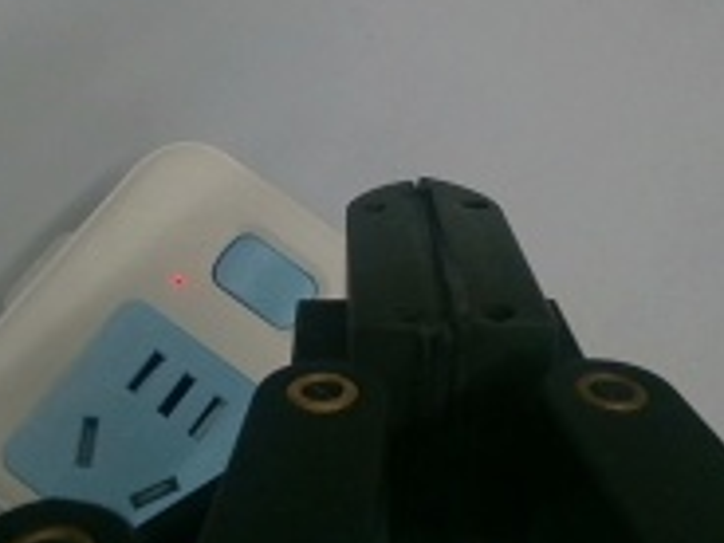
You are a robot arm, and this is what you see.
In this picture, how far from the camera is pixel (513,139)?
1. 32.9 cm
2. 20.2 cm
2. 20.2 cm
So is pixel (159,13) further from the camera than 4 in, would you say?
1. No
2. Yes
2. Yes
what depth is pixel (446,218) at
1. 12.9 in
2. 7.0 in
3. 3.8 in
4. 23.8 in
3. 3.8 in
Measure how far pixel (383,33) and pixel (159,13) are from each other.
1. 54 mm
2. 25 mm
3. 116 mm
1. 54 mm
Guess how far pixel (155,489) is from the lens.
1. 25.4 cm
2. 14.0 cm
2. 14.0 cm
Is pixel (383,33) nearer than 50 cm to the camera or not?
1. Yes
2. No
1. Yes
